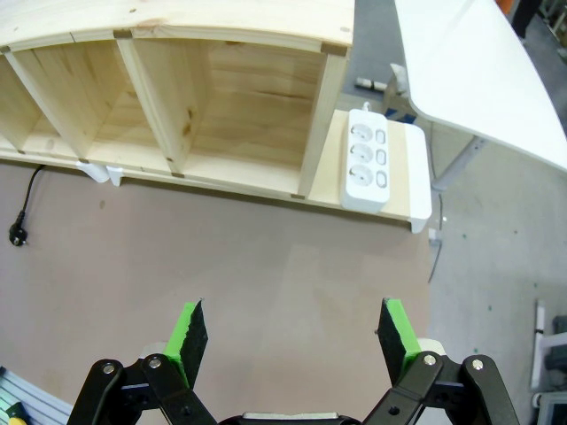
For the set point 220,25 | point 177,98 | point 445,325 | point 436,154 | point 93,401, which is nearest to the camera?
point 93,401

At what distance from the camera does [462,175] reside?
1.690 meters

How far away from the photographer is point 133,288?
468 millimetres

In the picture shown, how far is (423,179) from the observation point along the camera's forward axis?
52.2cm

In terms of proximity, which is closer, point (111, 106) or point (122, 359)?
point (122, 359)

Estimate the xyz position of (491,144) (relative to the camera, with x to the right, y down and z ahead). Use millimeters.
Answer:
(1395, -503, 1812)

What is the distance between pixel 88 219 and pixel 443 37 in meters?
1.087

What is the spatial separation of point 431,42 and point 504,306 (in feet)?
4.562

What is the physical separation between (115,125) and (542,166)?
102.11 inches

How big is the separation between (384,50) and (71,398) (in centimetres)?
255.7

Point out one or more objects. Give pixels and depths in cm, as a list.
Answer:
- white table [469, 75]: 75.8 cm
- white power strip [368, 161]: 47.9 cm
- plug [17, 234]: 46.6 cm

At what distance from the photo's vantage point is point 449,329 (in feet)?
4.437

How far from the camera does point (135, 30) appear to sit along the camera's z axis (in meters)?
0.230

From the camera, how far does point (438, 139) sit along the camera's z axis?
177.5 cm

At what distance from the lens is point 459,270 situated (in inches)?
57.93

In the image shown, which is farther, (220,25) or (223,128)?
(223,128)

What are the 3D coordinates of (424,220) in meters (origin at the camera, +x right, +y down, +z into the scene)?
(0.231, 0.001, 0.495)

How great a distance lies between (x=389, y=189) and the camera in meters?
0.463
